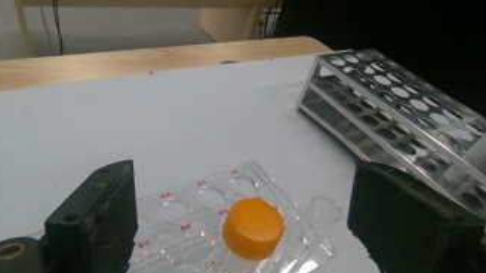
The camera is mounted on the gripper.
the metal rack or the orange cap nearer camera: the orange cap
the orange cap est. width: 2 centimetres
